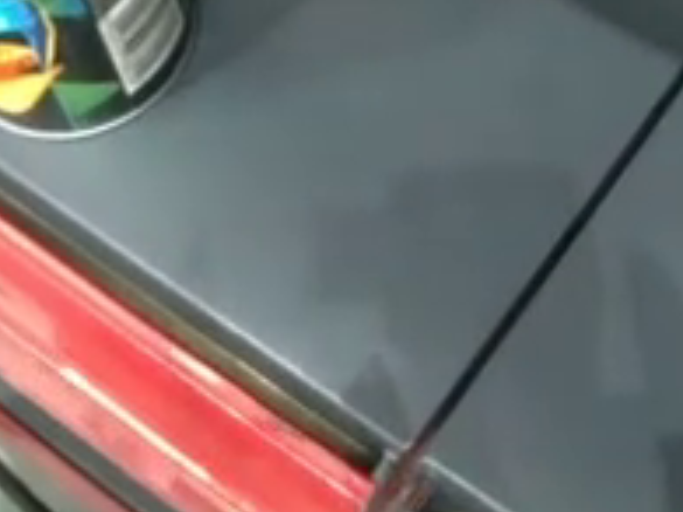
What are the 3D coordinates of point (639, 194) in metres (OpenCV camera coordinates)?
(0.072, -0.015, 0.288)

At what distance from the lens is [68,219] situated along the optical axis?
290 mm

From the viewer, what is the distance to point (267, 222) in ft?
0.94

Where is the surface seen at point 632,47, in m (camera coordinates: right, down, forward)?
(0.075, -0.054, 0.305)

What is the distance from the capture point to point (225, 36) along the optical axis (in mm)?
311

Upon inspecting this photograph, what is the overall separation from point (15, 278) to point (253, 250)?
67 millimetres

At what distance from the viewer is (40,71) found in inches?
10.46

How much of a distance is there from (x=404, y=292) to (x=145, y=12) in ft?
0.29

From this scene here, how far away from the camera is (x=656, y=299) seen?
0.904 feet

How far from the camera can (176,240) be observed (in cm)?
28.6

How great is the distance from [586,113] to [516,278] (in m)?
0.05

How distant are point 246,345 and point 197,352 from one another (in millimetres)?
13

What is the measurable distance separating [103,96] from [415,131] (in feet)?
0.26

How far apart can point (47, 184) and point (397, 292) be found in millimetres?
94

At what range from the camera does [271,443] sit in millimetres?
270

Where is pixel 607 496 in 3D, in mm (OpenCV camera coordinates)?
(58, 53, 256)

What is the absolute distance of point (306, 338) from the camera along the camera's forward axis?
0.900 feet

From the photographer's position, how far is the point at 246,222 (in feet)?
0.94
